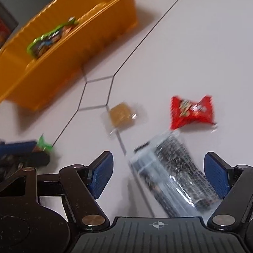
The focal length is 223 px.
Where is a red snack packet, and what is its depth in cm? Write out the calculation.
Position in the image: (191, 112)
Edges: (170, 113), (213, 109)
Apparent size = √((213 − 170)² + (113 − 109)²) = 43 px
Real size ≈ 3.8 cm
Depth = focal length × real size ÷ apparent size = 223 × 3.8 ÷ 43 = 19.7 cm
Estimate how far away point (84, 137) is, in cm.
24.3
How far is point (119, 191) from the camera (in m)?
0.191
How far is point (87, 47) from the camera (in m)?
0.299
